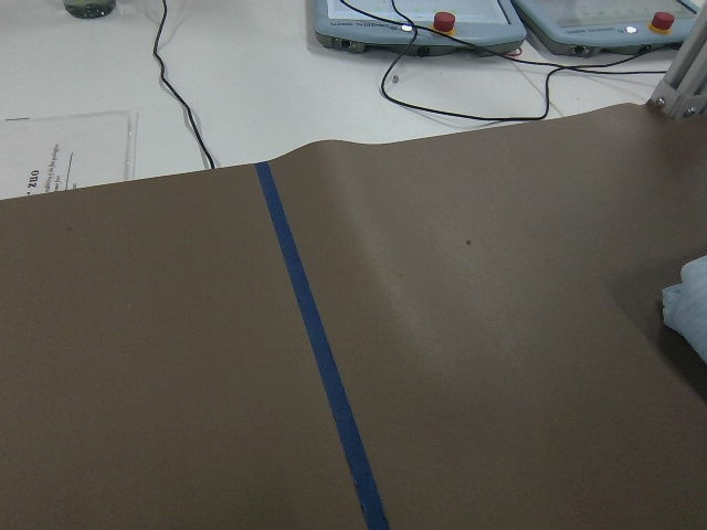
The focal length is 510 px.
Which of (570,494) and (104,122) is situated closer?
(570,494)

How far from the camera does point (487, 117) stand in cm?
63.6

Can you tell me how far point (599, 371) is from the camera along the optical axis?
295mm

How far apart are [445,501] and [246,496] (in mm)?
93

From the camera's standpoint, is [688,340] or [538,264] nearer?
[688,340]

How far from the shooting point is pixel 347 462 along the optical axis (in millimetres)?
252

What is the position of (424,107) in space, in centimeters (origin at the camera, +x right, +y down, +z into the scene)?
(8.8, -20.0, 64.0)

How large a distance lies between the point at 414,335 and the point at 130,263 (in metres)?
0.18

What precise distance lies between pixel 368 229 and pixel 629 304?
0.17 meters

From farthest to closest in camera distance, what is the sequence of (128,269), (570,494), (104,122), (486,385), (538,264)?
(104,122)
(538,264)
(128,269)
(486,385)
(570,494)

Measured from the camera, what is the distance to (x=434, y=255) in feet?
1.12

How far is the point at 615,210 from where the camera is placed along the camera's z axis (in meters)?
0.39

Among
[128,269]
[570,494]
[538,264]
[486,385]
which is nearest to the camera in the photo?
[570,494]

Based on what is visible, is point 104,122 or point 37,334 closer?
point 37,334

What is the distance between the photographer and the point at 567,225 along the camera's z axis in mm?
371

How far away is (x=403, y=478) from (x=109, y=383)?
0.16m

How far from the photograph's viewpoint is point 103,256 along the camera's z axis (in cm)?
32.2

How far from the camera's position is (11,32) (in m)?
0.68

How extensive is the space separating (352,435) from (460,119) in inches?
18.67

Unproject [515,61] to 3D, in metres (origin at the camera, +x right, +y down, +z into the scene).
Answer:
(0.228, -0.293, 0.726)

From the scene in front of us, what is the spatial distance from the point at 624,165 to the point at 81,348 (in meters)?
0.42

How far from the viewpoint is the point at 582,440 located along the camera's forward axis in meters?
0.27

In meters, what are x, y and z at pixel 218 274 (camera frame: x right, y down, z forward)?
(-0.085, 0.004, 0.321)
